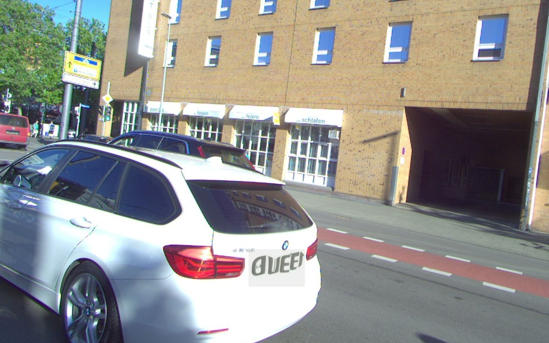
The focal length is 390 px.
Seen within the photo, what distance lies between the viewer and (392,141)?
1716 centimetres

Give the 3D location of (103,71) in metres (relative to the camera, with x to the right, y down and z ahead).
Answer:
(-12.74, -7.28, 30.94)

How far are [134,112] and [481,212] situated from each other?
23.2 metres

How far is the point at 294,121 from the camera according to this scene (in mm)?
19880

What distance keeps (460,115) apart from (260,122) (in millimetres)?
10325

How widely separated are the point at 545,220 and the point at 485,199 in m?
13.5

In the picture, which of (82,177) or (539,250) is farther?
(539,250)

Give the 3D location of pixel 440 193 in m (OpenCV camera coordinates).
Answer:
(10.32, 1.34, 23.66)

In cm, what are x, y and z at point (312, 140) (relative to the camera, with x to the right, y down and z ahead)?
(196, -153, 2015)

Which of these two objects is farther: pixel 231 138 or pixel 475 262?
pixel 231 138

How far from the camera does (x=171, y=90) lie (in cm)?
2619

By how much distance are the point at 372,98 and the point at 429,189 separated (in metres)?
7.37

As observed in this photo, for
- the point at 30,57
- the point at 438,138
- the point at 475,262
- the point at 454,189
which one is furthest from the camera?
the point at 30,57

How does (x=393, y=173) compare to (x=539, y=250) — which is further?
(x=393, y=173)

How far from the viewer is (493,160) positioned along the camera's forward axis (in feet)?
95.5

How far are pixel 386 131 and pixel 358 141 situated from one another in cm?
143

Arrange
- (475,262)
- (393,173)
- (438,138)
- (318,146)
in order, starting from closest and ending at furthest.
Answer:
(475,262) → (393,173) → (318,146) → (438,138)

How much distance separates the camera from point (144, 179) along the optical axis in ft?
9.67

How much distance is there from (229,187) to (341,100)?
16789 millimetres

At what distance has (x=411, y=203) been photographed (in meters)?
18.6

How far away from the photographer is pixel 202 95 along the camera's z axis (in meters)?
24.4

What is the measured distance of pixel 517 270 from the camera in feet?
25.7

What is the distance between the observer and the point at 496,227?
1389 cm
